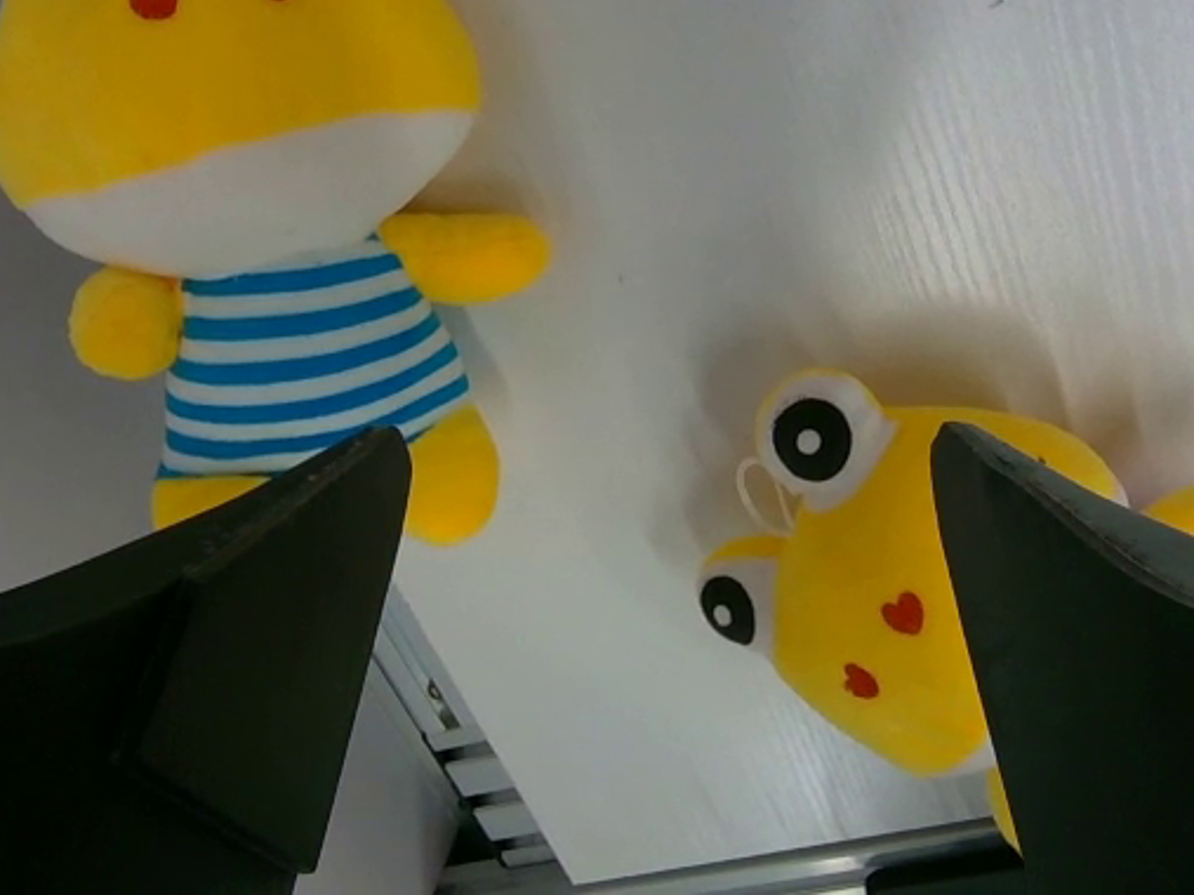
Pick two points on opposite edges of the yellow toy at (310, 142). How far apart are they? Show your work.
Physical size ≈ 11.2 cm
Endpoints: (56, 239), (477, 79)
Size in the image = sqrt((477 - 56)^2 + (239 - 79)^2) = 450 px
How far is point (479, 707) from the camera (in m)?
0.381
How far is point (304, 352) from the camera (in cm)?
24.8
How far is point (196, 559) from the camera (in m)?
0.090
